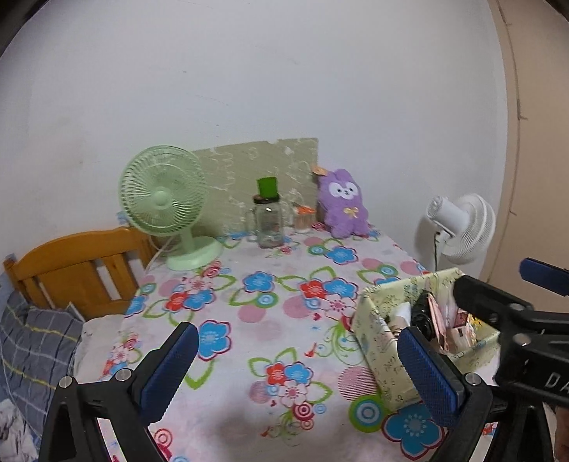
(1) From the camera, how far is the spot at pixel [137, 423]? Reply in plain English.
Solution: The spot at pixel [137, 423] appears at a camera distance of 0.041 m.
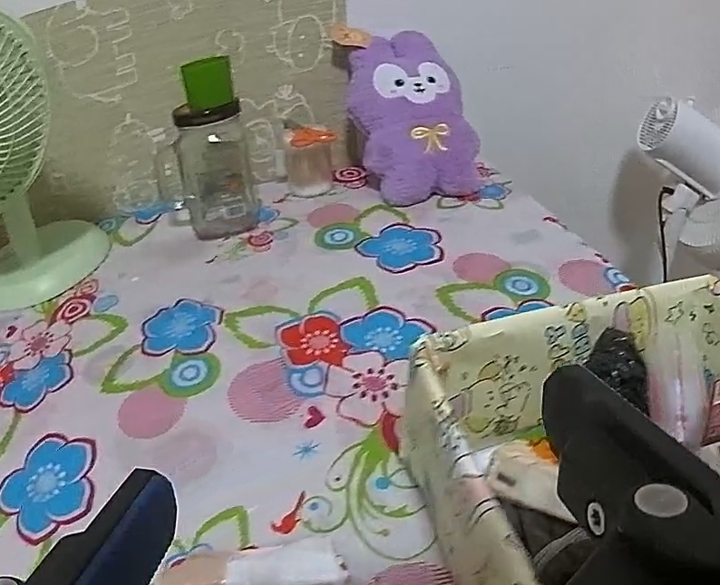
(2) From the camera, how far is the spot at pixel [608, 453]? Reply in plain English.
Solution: The spot at pixel [608, 453] appears at a camera distance of 0.080 m.
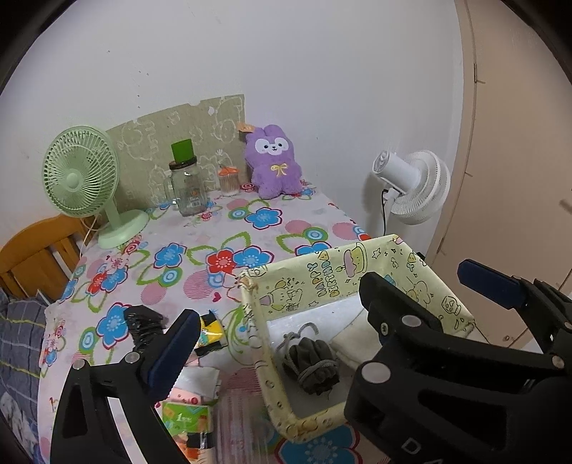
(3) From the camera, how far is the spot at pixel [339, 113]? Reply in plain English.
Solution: The spot at pixel [339, 113] appears at a camera distance of 0.617 m.
